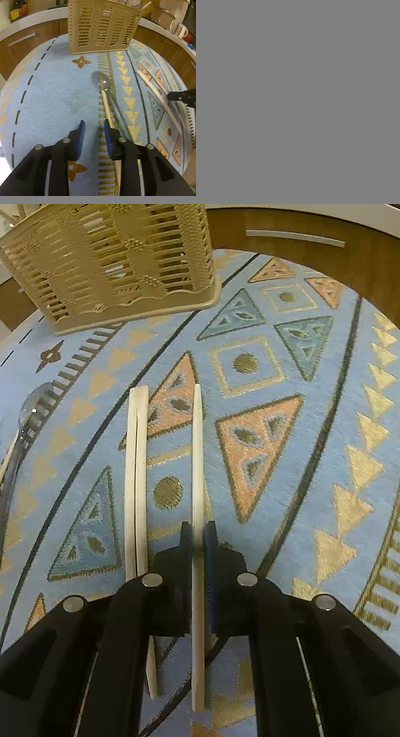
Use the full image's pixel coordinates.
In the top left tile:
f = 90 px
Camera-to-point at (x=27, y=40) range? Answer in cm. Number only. 25.7
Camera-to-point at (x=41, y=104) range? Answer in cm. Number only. 13.5
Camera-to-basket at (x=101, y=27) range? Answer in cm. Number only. 16.4
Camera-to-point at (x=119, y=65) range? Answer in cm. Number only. 21.5
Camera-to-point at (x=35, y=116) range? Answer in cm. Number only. 12.3
